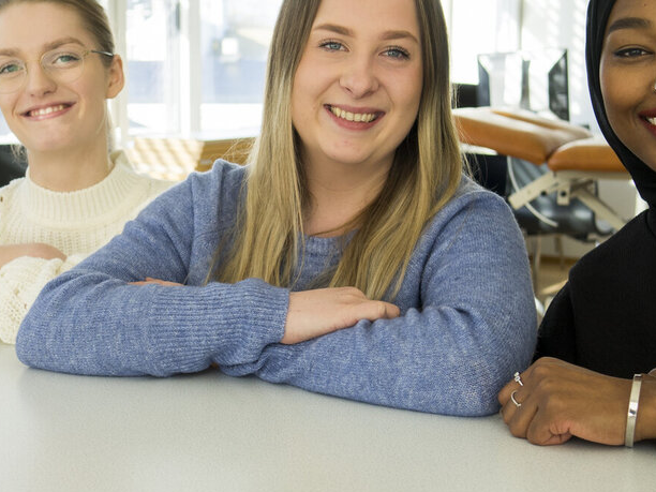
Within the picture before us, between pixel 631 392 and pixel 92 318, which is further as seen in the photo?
pixel 92 318

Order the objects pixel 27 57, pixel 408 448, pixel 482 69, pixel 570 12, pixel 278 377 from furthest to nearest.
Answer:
1. pixel 570 12
2. pixel 482 69
3. pixel 27 57
4. pixel 278 377
5. pixel 408 448

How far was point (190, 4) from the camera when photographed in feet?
15.8

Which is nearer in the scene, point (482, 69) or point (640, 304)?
point (640, 304)

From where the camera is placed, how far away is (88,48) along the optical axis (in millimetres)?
1622

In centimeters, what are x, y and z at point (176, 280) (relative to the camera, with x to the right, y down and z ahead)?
(-21, 5, 137)

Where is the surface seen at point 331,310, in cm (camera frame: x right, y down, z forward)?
(0, 7, 114)

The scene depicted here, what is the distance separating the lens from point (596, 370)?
4.07 ft

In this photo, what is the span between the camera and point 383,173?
1393 mm

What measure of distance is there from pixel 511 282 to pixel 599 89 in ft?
0.82

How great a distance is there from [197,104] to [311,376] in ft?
13.0

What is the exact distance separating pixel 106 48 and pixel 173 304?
2.27 ft

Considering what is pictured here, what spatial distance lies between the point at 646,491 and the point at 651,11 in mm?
530

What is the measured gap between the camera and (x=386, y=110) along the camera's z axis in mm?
1300

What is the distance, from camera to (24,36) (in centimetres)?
159

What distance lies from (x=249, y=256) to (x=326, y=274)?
11cm

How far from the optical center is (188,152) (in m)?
3.86

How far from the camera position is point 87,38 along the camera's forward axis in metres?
1.63

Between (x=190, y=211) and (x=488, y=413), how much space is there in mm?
528

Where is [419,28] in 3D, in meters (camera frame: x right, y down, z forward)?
(0.12, -0.28, 1.32)

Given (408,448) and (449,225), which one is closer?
(408,448)

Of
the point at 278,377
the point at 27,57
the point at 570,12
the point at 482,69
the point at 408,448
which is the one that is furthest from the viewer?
the point at 570,12

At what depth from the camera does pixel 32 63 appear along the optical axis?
1.58 m
